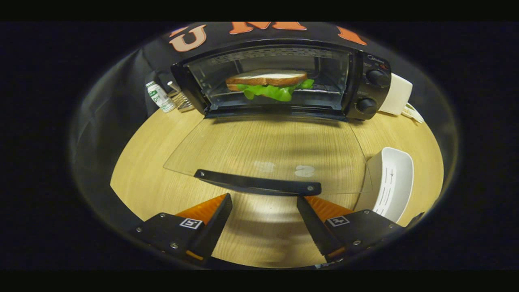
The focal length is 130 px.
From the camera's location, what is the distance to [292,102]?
245 millimetres

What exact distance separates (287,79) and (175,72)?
0.219 m

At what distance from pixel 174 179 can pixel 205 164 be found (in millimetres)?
83

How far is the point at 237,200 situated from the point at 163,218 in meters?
0.121

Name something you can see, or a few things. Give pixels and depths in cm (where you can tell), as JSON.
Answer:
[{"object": "sandwich", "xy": [268, 83], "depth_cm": 18.9}, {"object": "glass door", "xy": [268, 150]}, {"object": "black toaster oven", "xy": [283, 81], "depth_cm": 17.6}, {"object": "small bottle", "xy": [159, 96], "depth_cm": 40.7}, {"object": "white container", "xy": [391, 182]}, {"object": "wooden table", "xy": [138, 178]}]

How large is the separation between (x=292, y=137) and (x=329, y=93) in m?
0.119

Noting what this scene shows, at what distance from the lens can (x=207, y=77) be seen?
0.796 ft

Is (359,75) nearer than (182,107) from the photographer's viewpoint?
Yes

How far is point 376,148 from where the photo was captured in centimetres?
18.0

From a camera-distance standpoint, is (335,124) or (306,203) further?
(335,124)

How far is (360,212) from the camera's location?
7.4 centimetres

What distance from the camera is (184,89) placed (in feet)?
0.741

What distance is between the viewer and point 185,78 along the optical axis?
0.195 meters

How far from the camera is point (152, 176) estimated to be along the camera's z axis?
0.249m

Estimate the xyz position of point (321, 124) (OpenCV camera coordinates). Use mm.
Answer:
(116, -62, 241)

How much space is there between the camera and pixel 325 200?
0.118 m

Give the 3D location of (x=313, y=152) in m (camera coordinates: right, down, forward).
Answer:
(0.084, 0.001, 0.211)
